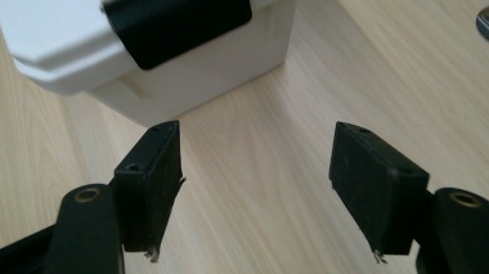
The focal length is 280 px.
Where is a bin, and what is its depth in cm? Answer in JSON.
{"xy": [192, 35], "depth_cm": 14.4}
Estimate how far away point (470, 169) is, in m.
0.228
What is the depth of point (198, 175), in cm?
25.1
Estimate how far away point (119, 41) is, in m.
0.138
